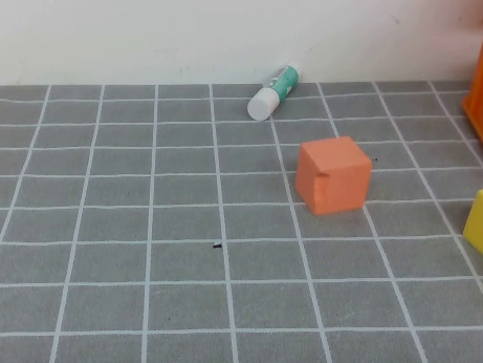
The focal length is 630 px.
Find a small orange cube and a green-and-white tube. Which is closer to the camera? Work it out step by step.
Small orange cube: at (334, 167), depth ~ 41.5 cm
Green-and-white tube: at (271, 94), depth ~ 52.7 cm
Depths: 41.5 < 52.7
Closer to the camera: small orange cube
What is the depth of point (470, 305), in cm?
36.7
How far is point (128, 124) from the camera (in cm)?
53.2
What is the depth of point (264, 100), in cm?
52.3
